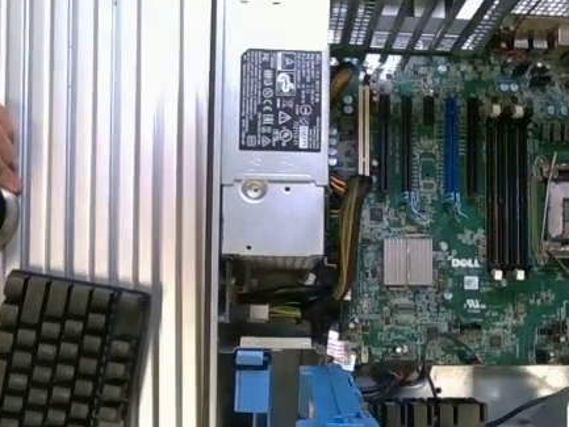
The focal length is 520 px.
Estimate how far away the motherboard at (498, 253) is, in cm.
48.5
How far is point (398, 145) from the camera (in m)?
0.475
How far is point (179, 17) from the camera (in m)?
0.484
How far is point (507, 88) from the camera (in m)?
0.478
